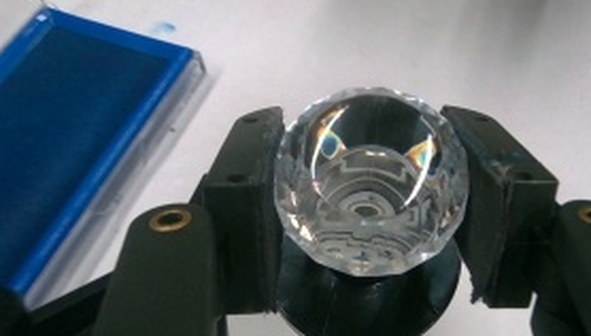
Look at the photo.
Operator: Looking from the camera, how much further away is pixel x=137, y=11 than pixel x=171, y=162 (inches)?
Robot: 1.9 inches
